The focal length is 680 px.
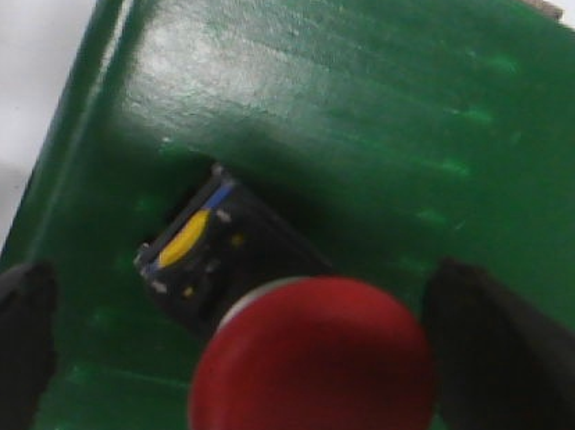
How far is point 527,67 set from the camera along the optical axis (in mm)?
183

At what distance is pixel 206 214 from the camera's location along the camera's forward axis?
0.476 ft

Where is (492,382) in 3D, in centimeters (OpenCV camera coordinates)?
(2.8, 2.3, 10.0)

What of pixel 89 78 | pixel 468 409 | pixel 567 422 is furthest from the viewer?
pixel 89 78

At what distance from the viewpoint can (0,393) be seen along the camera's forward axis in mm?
96

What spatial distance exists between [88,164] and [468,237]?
0.344 ft

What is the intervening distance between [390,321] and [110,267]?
7.9 centimetres

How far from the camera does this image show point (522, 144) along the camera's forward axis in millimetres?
189

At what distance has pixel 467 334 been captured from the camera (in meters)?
0.109

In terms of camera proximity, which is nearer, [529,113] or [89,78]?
[89,78]

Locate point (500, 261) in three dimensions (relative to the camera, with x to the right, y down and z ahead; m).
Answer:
(0.060, 0.013, 0.199)

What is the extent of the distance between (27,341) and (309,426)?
0.047 meters

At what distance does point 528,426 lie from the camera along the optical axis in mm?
91

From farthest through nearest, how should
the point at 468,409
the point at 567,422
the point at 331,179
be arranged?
the point at 331,179, the point at 468,409, the point at 567,422

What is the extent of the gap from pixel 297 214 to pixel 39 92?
0.100 metres

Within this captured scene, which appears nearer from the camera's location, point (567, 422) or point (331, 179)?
point (567, 422)

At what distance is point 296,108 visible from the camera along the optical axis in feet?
0.553

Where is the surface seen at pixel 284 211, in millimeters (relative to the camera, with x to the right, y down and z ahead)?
(-1, -1, 176)

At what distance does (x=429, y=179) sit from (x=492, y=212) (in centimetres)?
2.2

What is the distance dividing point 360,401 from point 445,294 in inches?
0.88

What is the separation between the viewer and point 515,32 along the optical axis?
0.586 feet

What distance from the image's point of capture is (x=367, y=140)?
0.579 feet
